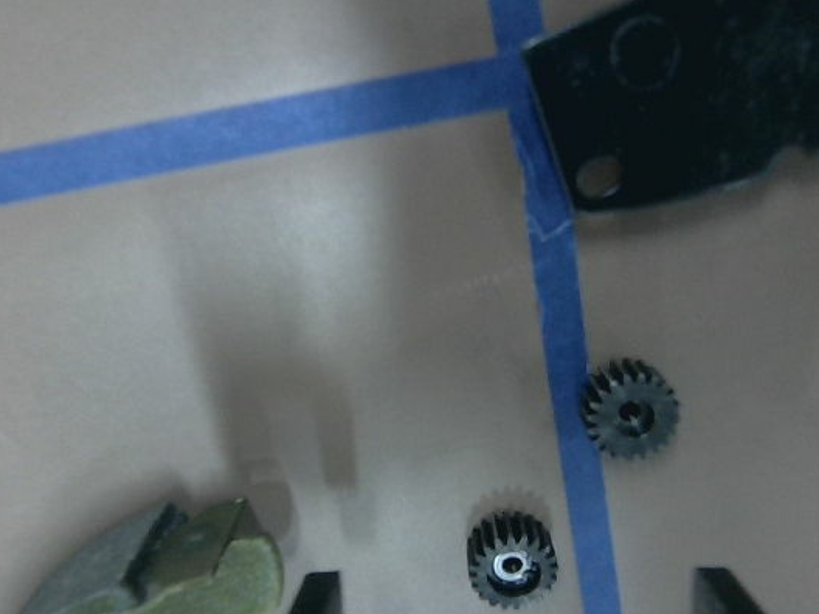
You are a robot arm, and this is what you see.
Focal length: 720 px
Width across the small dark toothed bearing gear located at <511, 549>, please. 2.1 cm
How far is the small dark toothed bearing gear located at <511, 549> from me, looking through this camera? 17.3 cm
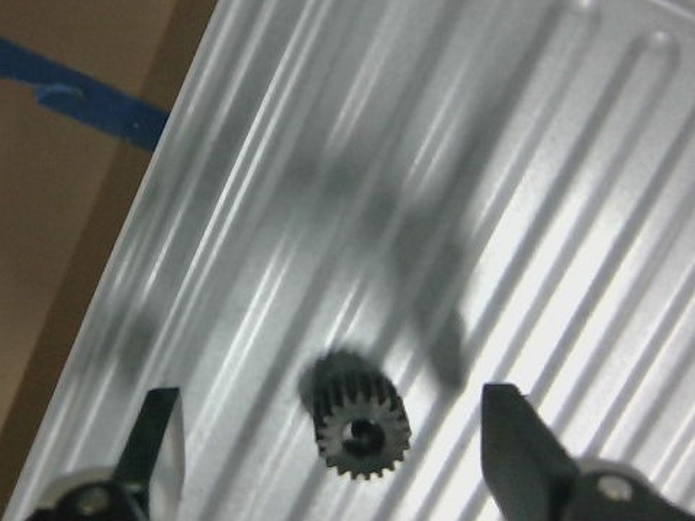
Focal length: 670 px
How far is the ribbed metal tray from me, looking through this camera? 15.0 cm
